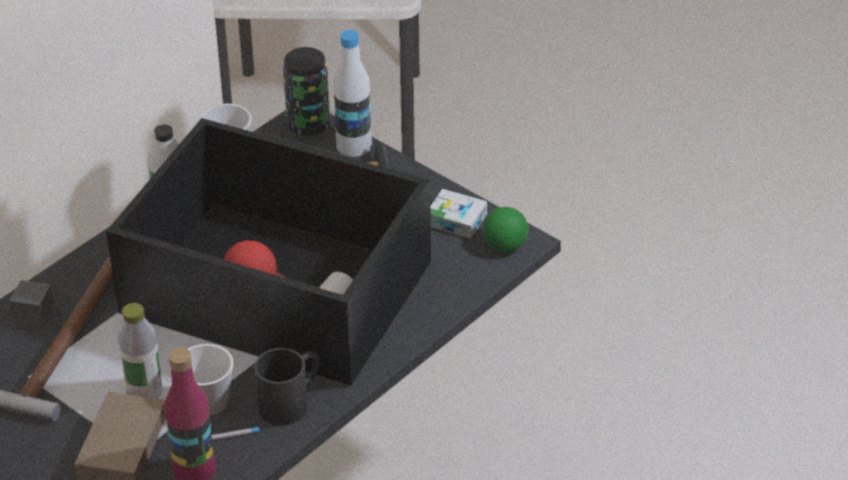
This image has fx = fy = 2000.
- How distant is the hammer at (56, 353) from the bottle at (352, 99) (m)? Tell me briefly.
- 0.67 m
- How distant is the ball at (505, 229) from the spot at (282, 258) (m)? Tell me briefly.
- 0.36 m
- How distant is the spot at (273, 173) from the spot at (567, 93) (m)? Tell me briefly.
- 1.47 m
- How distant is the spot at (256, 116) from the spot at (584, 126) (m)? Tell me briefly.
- 0.73 m
